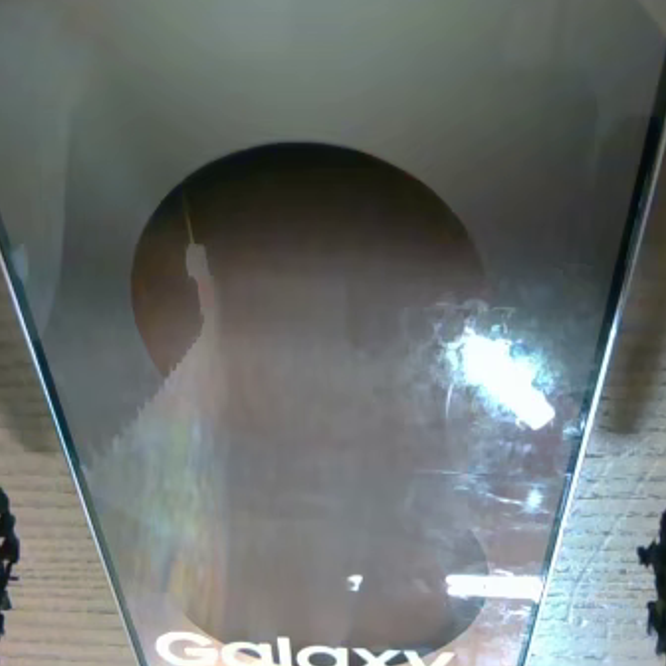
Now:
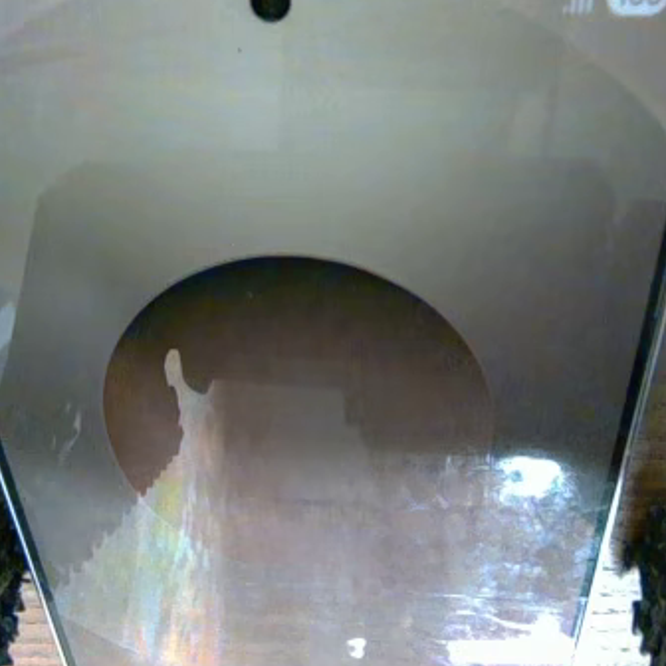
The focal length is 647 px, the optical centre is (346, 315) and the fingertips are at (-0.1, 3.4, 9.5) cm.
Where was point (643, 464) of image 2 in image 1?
[628, 356]
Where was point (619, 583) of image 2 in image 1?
[604, 467]
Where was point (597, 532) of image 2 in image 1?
[583, 412]
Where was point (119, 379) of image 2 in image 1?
[145, 266]
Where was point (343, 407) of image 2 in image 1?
[350, 293]
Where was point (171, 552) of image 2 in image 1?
[191, 430]
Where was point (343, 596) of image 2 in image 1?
[348, 474]
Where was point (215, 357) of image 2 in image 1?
[233, 245]
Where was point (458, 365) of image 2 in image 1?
[458, 253]
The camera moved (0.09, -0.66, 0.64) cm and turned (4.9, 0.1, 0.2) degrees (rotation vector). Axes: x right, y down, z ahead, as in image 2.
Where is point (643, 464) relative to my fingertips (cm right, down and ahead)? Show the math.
Same point in image 1: (628, 356)
Lens distortion: small
Corrected for the turn = (628, 356) rotated by (-4.9, -0.1, -0.2) degrees = (629, 411)
Parallax in y = 411 − 464 = -53 px
Pixels from centre = 411 − 315 = 96 px
Depth = (focal length × move down − pixels from centre × move ahead) ÷ parallax = (647 × (-0.66) − 96 × 0.64) ÷ (-53) = (-427.02 − 61.44) ÷ (-53) = -488.46 ÷ (-53) = 9.2 cm
Right of the camera = (x − centre x) × depth ÷ focal length = (643 − 346) × 9.2 ÷ 647 = 4.2 cm
Down from the camera = (y − centre y) × depth ÷ focal length = (464 − 315) × 9.2 ÷ 647 = 2.1 cm
Offset = (right, down, depth) − fingertips = (4.2, 2.1, 9.2) − (-0.1, 3.4, 9.5) = (4.3, -1.3, -0.3) cm
Is that point where the fingertips would close? maybe
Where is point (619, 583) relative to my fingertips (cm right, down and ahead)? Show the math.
Same point in image 1: (604, 467)
Lens distortion: small
Corrected for the turn = (604, 467) rotated by (-4.9, -0.1, -0.2) degrees = (610, 526)
Parallax in y = 526 − 583 = -57 px
Pixels from centre = 526 − 315 = 211 px
Depth = (focal length × move down − pixels from centre × move ahead) ÷ parallax = (647 × (-0.66) − 211 × 0.64) ÷ (-57) = (-427.02 − 135.04) ÷ (-57) = -562.06 ÷ (-57) = 9.9 cm
Right of the camera = (x − centre x) × depth ÷ focal length = (619 − 346) × 9.9 ÷ 647 = 4.2 cm
Down from the camera = (y − centre y) × depth ÷ focal length = (583 − 315) × 9.9 ÷ 647 = 4.1 cm
Offset = (right, down, depth) − fingertips = (4.2, 4.1, 9.9) − (-0.1, 3.4, 9.5) = (4.3, 0.7, 0.4) cm
Is that point where the fingertips would close? maybe
